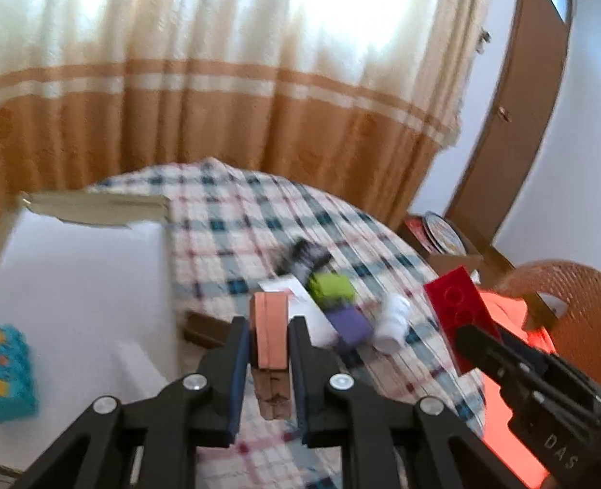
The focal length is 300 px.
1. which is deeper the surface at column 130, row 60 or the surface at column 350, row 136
surface at column 350, row 136
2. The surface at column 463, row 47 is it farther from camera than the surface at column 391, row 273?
Yes.
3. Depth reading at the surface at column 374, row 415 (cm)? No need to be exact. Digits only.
6
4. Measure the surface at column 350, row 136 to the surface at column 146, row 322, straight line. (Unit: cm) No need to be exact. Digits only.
79
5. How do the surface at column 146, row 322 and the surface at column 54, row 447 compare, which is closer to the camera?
surface at column 54, row 447
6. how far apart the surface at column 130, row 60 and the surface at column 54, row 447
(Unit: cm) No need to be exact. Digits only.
63
